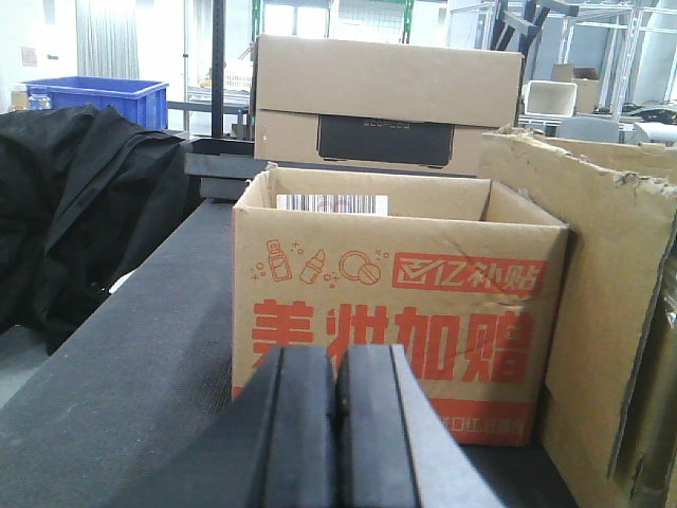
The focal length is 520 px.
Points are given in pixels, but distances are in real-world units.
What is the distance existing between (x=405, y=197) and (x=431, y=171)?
0.491 meters

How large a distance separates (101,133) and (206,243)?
505mm

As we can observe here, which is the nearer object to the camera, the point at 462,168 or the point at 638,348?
the point at 638,348

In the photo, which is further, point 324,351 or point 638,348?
point 638,348

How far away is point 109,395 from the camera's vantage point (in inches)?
15.20

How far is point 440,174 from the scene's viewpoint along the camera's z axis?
3.075 ft

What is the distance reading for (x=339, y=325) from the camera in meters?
0.325

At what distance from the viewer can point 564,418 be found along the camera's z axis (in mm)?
320

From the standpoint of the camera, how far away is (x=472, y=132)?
0.924 meters

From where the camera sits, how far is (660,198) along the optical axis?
23.2 cm

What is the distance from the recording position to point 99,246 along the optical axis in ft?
3.485

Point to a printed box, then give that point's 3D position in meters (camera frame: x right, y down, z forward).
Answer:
[392, 308], at (0.041, 0.048, 0.321)

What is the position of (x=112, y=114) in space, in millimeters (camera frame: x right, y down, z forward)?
(-443, -240, 1097)

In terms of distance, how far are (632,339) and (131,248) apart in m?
0.951

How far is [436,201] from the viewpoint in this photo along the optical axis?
46.1cm

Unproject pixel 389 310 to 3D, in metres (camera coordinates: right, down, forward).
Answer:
(0.039, 0.050, 0.322)

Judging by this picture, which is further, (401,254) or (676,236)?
(401,254)

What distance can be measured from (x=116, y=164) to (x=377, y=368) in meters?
1.051
